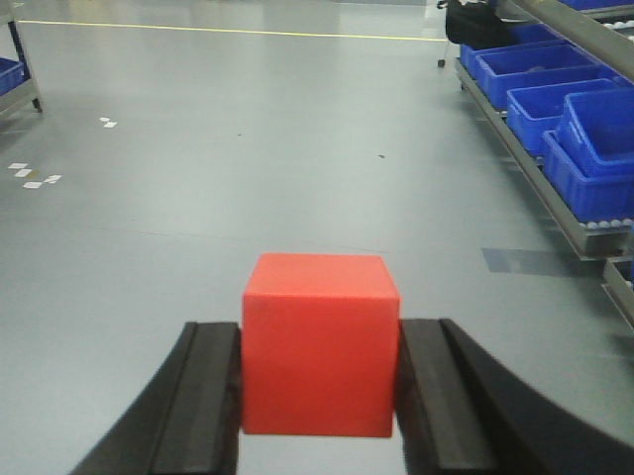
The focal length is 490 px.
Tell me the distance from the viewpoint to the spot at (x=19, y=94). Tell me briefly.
8.0 feet, roughly.
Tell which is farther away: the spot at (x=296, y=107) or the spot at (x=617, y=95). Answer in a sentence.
It's the spot at (x=296, y=107).
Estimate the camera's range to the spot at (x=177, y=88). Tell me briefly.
Somewhere near 9.7 feet.
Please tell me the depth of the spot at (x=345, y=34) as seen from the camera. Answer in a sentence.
The depth is 13.3 feet.
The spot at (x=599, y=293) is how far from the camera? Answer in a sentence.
It's roughly 5.2 feet from the lens.
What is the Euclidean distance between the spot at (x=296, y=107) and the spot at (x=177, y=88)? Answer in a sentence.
I get 2.5 feet.
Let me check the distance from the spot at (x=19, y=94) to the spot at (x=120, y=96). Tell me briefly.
About 1.7 feet, straight-line.
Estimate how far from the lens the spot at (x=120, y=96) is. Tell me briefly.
9.2 feet.
